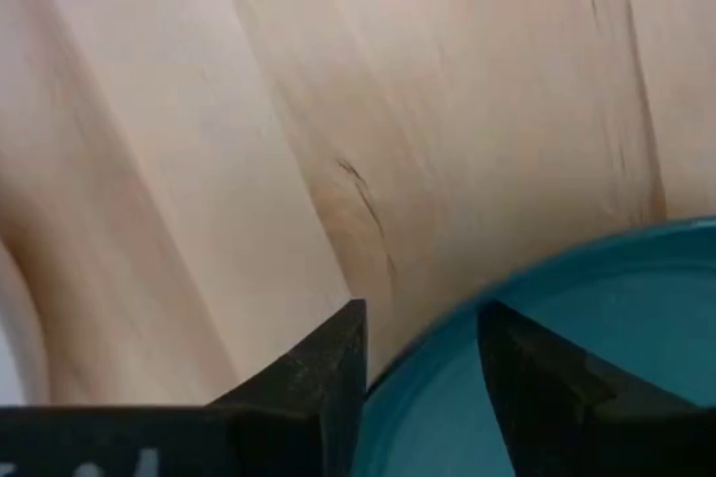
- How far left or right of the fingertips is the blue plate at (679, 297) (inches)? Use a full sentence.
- With respect to the gripper tips, the lateral displacement of the blue plate at (679, 297) is 2.7 in right.
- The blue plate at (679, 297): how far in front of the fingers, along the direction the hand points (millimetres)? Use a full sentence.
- Only counting the approach direction, the blue plate at (679, 297) is forward of the fingertip plane by 7 mm.
